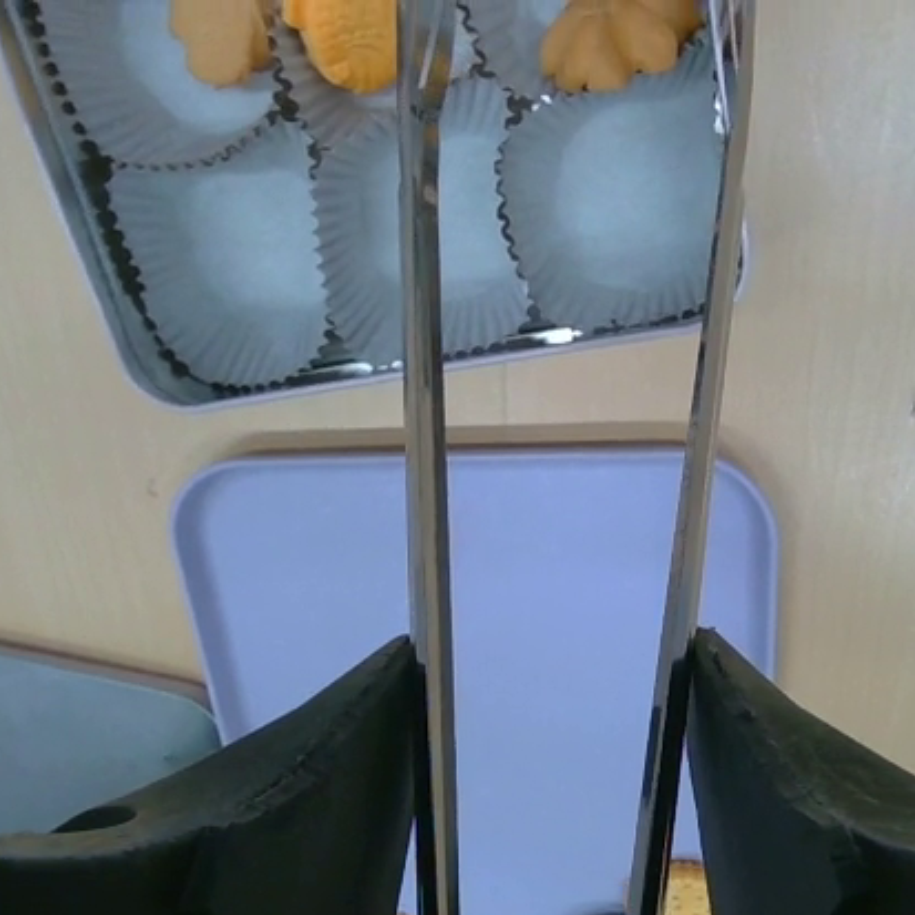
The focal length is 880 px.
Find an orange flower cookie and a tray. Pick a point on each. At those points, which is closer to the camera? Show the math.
Orange flower cookie: pixel (605, 43), depth: about 22.0 cm
Tray: pixel (289, 543), depth: about 32.7 cm
Compare the depths: 22.0 < 32.7
Answer: orange flower cookie
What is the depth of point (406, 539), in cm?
32.0
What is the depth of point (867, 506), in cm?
30.0
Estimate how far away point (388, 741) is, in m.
0.11
